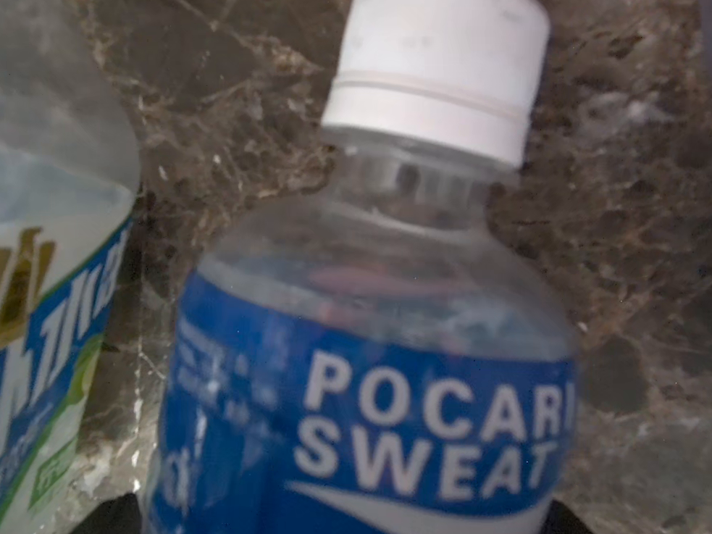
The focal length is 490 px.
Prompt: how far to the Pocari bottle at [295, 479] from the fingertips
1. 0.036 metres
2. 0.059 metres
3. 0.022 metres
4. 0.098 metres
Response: 1

